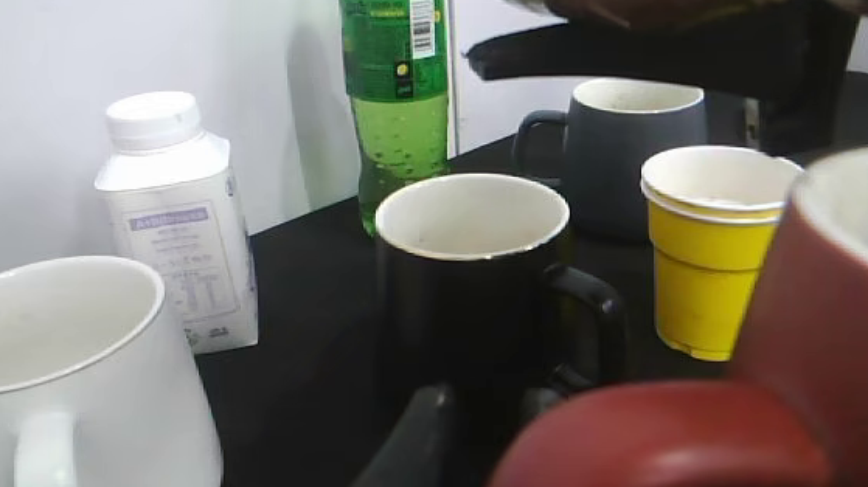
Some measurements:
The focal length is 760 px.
> To set a cup at the far right of the pair in the image, next to which object should it go, the grey mug at (624,148) or the white milk bottle at (176,217)?
a: the white milk bottle
b: the grey mug
b
> From the camera's viewpoint, on which side of the grey mug at (624,148) is the green bottle at (388,47) located: right or left?
a: left
b: right
a
> Which way should the gripper drift, left or right, to steer clear of the white mug at (65,421)?
a: left
b: right
b
> Were the white mug at (65,421) swapped with the black mug at (469,295), would the white mug at (65,421) move toward the right side of the frame?
a: yes
b: no
a
> If this image were split down the middle into two tiles, which tile would lack the white milk bottle at (176,217), left or right?
a: left
b: right
b
> Is it correct to say that the green bottle at (388,47) sits nearer to the camera than the white mug at (65,421)?
a: yes
b: no
b
